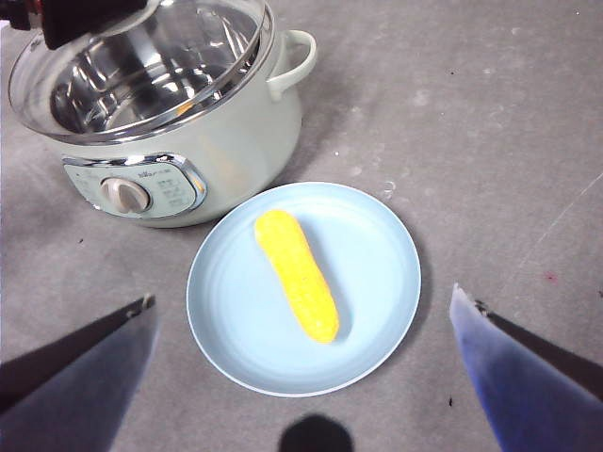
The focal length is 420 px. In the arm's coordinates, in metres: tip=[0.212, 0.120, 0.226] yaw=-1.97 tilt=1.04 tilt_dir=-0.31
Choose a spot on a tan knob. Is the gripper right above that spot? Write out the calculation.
Tan knob: pixel (124, 193)
Spot straight below the gripper: (347, 446)
Error right in the image: about -0.174 m
Error up in the image: about 0.177 m
Image right, in the arm's axes = (cos(yaw), sin(yaw)) = (cos(-1.97), sin(-1.97)) = (-0.389, -0.921)
Image up, in the arm's axes = (-sin(yaw), cos(yaw)) = (0.921, -0.389)
Move = error right * image right + error up * image up = -0.174 * (-0.389, -0.921) + 0.177 * (0.921, -0.389) = (0.231, 0.091) m
Target = tip + move = (0.212, 0.120) + (0.231, 0.091) = (0.443, 0.211) m
Length of the move = sqrt(0.231^2 + 0.091^2) = 0.248 m
Lined up (within 0.02 m)? 0.248 >= 0.02, so no
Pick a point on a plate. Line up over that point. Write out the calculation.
Plate: pixel (246, 329)
Spot straight below the gripper: (347, 446)
Error right in the image: about -0.081 m
Error up in the image: about 0.089 m
Image right, in the arm's axes = (cos(yaw), sin(yaw)) = (cos(-1.97), sin(-1.97)) = (-0.389, -0.921)
Image up, in the arm's axes = (-sin(yaw), cos(yaw)) = (0.921, -0.389)
Move = error right * image right + error up * image up = -0.081 * (-0.389, -0.921) + 0.089 * (0.921, -0.389) = (0.113, 0.040) m
Target = tip + move = (0.212, 0.120) + (0.113, 0.040) = (0.325, 0.160) m
Length of the move = sqrt(0.113^2 + 0.040^2) = 0.120 m
Lined up before moving (within 0.02 m)? 0.120 >= 0.02, so no
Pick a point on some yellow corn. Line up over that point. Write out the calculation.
Yellow corn: pixel (279, 234)
Spot straight below the gripper: (347, 446)
Error right in the image: about -0.049 m
Error up in the image: about 0.157 m
Image right, in the arm's axes = (cos(yaw), sin(yaw)) = (cos(-1.97), sin(-1.97)) = (-0.389, -0.921)
Image up, in the arm's axes = (-sin(yaw), cos(yaw)) = (0.921, -0.389)
Move = error right * image right + error up * image up = -0.049 * (-0.389, -0.921) + 0.157 * (0.921, -0.389) = (0.164, -0.016) m
Target = tip + move = (0.212, 0.120) + (0.164, -0.016) = (0.376, 0.104) m
Length of the move = sqrt(0.164^2 + (-0.016)^2) = 0.165 m
Lined up before moving (within 0.02 m)? 0.165 >= 0.02, so no
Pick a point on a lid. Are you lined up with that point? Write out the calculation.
Lid: pixel (128, 77)
Spot straight below the gripper: (347, 446)
Error right in the image: about -0.222 m
Error up in the image: about 0.360 m
Image right, in the arm's axes = (cos(yaw), sin(yaw)) = (cos(-1.97), sin(-1.97)) = (-0.389, -0.921)
Image up, in the arm's axes = (-sin(yaw), cos(yaw)) = (0.921, -0.389)
Move = error right * image right + error up * image up = -0.222 * (-0.389, -0.921) + 0.360 * (0.921, -0.389) = (0.418, 0.064) m
Target = tip + move = (0.212, 0.120) + (0.418, 0.064) = (0.630, 0.184) m
Length of the move = sqrt(0.418^2 + 0.064^2) = 0.423 m
Lined up (within 0.02 m)? 0.423 >= 0.02, so no
